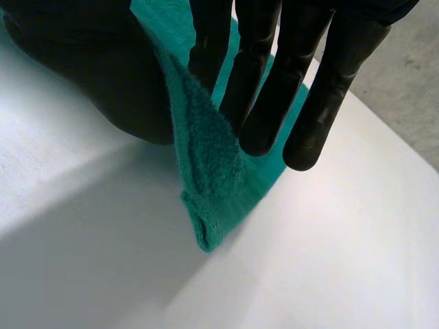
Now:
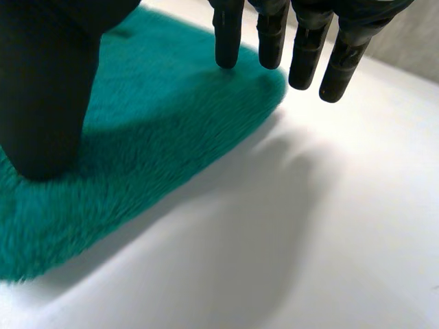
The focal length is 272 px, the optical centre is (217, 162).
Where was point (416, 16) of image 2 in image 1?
out of view
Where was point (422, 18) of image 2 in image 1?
out of view
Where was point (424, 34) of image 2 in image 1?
out of view
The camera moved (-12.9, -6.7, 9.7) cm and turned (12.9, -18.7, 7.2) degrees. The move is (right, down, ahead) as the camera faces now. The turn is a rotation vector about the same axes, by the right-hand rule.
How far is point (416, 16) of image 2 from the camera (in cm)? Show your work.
In image 1: out of view, so can't triangulate
Depth ≈ 49.6 cm
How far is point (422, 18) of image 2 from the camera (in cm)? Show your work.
In image 1: out of view, so can't triangulate
Depth ≈ 49.1 cm
